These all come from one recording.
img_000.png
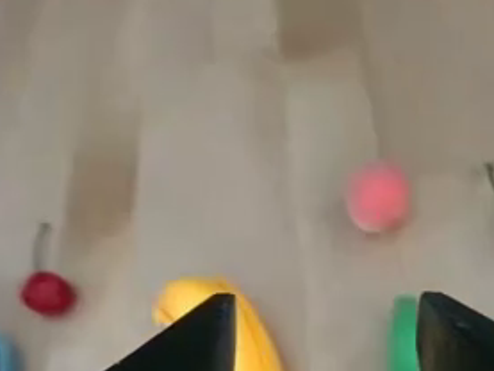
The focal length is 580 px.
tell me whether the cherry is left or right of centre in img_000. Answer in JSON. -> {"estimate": "left"}
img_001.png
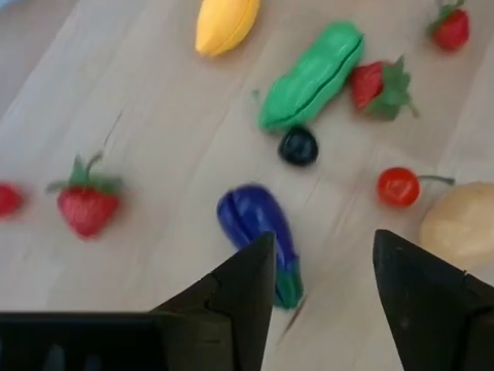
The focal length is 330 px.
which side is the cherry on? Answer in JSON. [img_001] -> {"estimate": "right"}
